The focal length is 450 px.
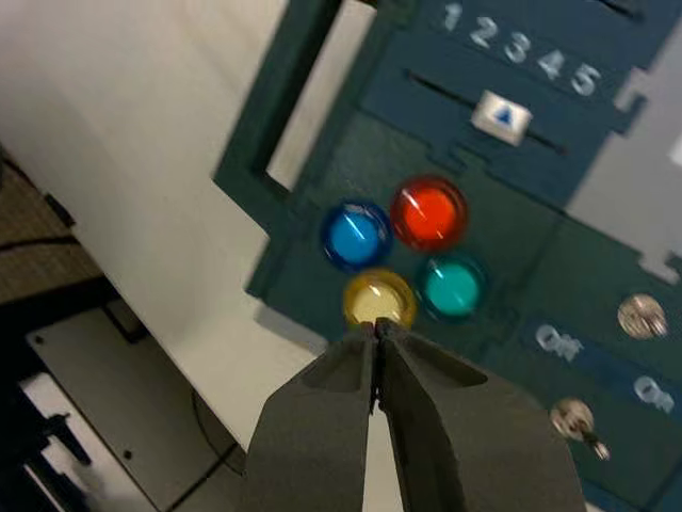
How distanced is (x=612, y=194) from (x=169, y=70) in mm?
268

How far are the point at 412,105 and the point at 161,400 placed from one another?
464mm

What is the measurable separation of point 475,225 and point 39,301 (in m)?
0.481

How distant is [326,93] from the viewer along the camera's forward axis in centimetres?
27.7

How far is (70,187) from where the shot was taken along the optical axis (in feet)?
1.084

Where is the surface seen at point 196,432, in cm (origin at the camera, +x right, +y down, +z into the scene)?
(-16.5, 20.2, 51.8)

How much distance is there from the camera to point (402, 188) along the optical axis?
197 millimetres

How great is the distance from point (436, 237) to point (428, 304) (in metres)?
0.030

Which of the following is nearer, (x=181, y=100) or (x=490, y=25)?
(x=490, y=25)

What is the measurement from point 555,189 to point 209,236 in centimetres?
21.7

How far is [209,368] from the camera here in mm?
327

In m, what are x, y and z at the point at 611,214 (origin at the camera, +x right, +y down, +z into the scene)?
(0.112, -0.017, 0.185)

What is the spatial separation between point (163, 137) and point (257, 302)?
0.128 metres

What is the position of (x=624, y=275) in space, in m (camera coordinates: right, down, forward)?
(0.120, 0.008, 0.187)

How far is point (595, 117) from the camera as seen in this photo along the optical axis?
7.14 inches

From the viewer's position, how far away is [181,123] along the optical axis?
0.300m

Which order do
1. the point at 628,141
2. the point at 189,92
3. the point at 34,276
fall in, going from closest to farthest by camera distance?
the point at 628,141, the point at 189,92, the point at 34,276

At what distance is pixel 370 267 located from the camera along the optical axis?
0.204 m

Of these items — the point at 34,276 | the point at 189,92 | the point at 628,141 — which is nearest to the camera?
the point at 628,141

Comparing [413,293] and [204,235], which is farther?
[204,235]

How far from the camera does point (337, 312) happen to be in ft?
0.695

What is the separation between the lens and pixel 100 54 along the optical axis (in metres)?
0.308

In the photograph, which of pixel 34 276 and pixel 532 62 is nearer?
pixel 532 62
